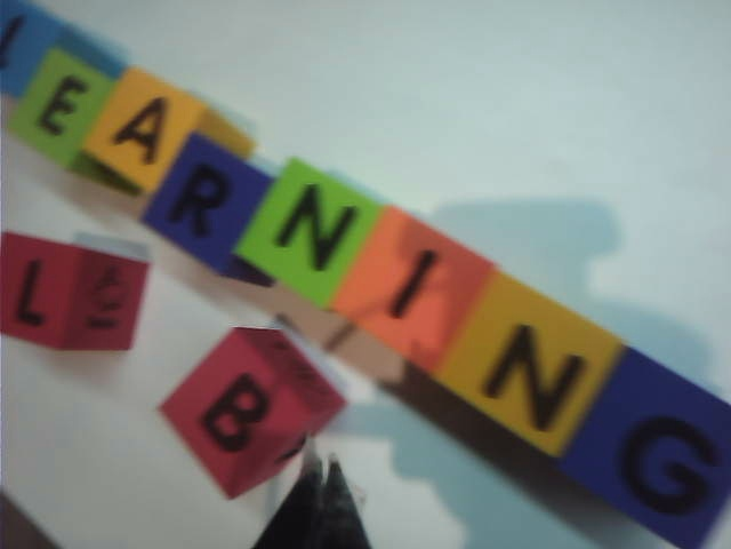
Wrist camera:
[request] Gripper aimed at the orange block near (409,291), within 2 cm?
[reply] Nope
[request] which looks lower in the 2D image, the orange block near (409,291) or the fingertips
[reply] The fingertips
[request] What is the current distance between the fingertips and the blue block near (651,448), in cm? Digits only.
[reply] 13.6
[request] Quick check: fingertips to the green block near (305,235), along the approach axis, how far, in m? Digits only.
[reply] 0.134
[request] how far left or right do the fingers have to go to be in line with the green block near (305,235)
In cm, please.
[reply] left: 2.2
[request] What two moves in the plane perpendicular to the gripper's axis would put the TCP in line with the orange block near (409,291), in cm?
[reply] right: 2.1, down: 3.2
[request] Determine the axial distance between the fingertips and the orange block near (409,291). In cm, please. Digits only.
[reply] 11.0
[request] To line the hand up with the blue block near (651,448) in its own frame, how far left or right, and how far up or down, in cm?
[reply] right: 10.3, down: 6.3
